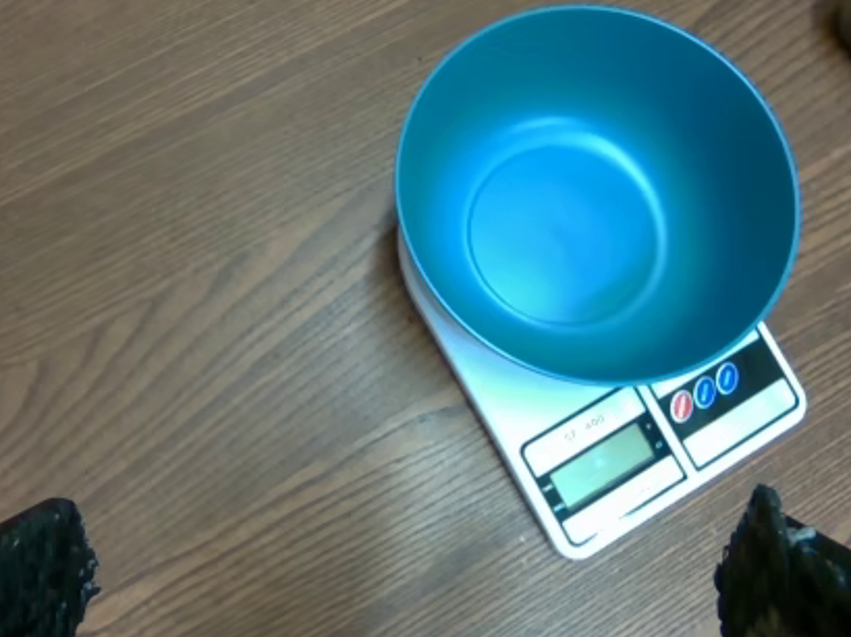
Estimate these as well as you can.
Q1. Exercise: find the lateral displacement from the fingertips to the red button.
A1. Right by 132 mm.

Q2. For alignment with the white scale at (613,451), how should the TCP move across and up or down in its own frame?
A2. Right by 95 mm, down by 139 mm.

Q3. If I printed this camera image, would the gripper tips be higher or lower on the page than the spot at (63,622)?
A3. Higher.

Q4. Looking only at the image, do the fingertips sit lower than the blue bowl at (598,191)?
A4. Yes.

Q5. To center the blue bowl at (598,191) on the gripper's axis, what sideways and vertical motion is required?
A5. Right by 91 mm, down by 29 mm.

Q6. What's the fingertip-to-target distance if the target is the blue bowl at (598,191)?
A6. About 277 mm.

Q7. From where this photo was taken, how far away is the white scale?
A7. About 329 mm.

